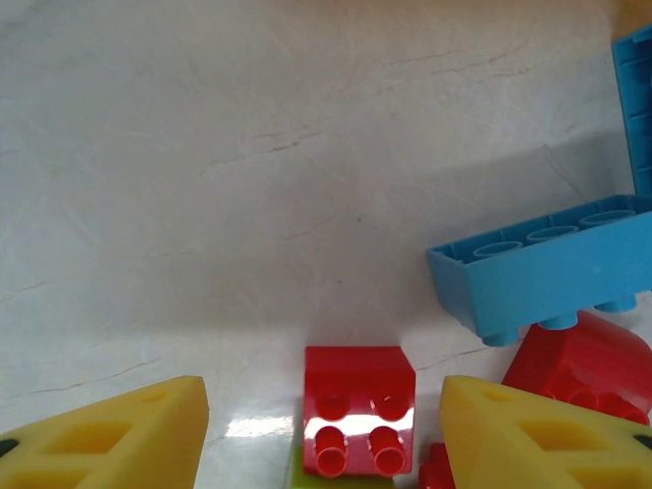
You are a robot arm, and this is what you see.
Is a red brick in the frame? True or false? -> True.
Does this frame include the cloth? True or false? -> False.
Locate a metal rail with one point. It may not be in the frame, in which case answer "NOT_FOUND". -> NOT_FOUND
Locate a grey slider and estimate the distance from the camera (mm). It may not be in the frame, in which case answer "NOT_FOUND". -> NOT_FOUND
